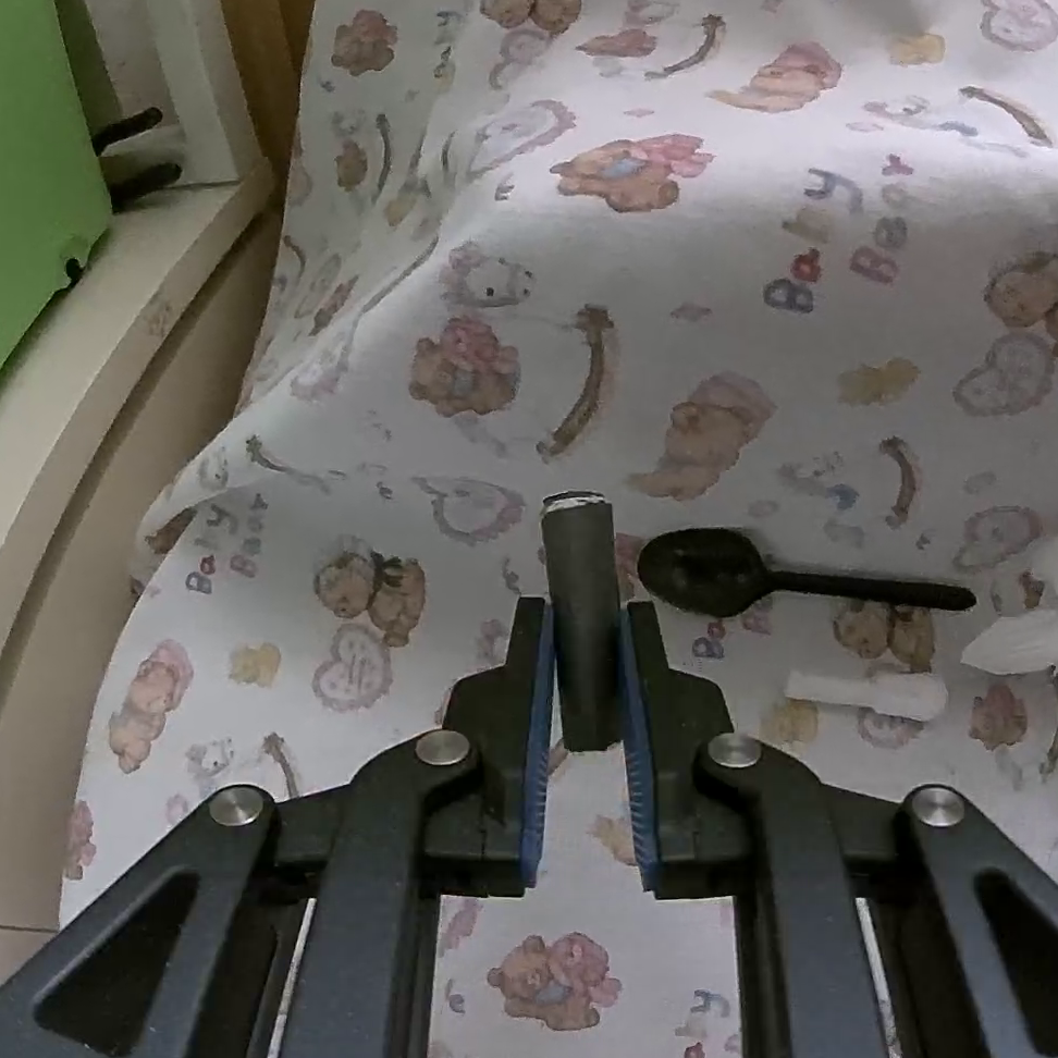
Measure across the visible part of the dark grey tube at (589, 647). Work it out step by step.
True size ≈ 4.9 cm
Endpoints: (573, 491), (600, 750)
Size in the image = sqrt((600 - 573)^2 + (750 - 491)^2) = 260 px
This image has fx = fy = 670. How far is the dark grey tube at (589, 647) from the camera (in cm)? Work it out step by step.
Depth = focal length * true size / size in the image = 670 * 4.9 / 260 = 12.6 cm
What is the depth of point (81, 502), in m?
0.24
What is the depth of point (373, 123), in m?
0.27
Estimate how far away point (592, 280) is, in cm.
13.1
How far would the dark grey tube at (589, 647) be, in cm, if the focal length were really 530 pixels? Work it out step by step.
Depth = focal length * true size / size in the image = 530 * 4.9 / 260 = 10.0 cm
